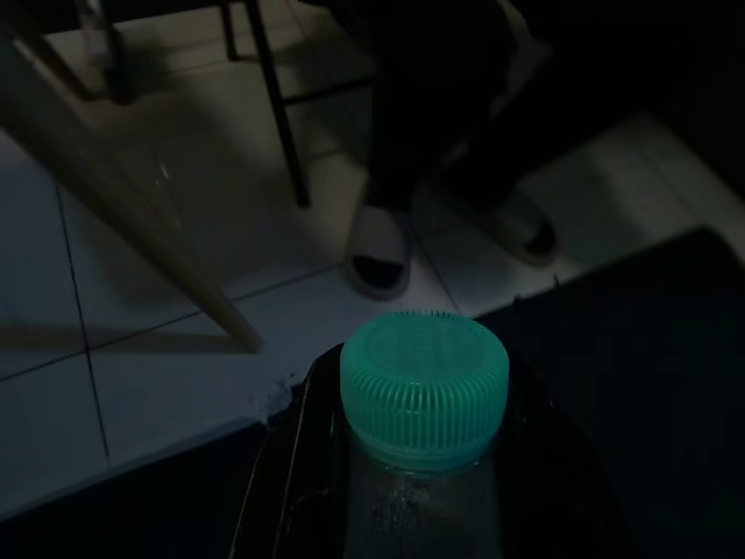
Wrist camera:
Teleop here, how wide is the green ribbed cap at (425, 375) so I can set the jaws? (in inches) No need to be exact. ~1 inch
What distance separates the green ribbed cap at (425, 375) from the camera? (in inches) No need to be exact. ~3 inches
